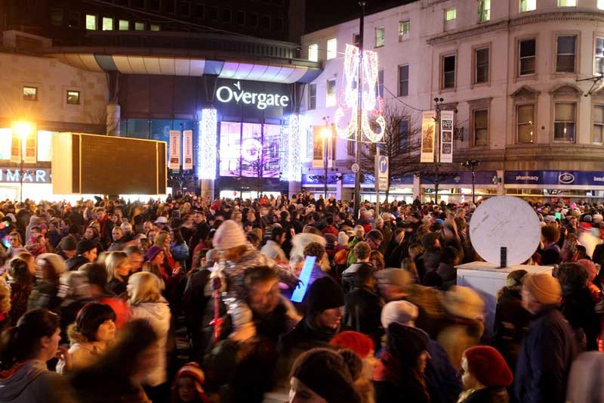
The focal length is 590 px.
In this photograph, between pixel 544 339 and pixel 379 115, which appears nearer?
pixel 544 339

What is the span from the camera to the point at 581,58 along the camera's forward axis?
31.5 metres

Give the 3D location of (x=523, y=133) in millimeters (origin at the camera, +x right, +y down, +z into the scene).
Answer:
(12319, -3777, 32688)

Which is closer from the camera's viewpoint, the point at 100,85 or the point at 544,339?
the point at 544,339

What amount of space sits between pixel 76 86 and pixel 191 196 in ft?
60.7

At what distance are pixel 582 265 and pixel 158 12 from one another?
5324 cm

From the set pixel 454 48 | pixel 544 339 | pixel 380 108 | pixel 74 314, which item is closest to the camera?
pixel 544 339

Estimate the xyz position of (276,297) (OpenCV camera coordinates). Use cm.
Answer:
(-20, 77, 471)

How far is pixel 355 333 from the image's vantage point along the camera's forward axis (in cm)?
397

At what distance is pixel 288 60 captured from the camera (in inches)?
1693

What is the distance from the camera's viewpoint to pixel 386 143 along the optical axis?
3612cm

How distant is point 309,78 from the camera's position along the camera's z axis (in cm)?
4525

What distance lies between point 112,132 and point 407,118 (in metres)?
20.1

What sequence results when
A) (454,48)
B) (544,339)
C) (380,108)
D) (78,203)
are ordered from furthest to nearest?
(454,48) → (380,108) → (78,203) → (544,339)

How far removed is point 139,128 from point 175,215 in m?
27.5

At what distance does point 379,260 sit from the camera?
7.95 m

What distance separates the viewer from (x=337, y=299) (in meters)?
4.07

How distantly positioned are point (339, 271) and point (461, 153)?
27.3m

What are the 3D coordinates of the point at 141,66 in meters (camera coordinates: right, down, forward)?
(-11.20, -9.43, 41.03)

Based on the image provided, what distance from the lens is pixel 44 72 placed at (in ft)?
128

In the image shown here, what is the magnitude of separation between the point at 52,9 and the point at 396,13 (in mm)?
32871

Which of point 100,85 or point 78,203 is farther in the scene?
point 100,85

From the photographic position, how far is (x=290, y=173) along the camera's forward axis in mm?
44938
